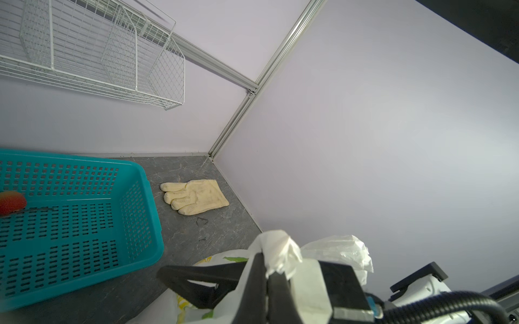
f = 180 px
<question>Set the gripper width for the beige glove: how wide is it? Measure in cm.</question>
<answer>13.6 cm</answer>
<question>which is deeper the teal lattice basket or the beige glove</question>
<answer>The beige glove</answer>
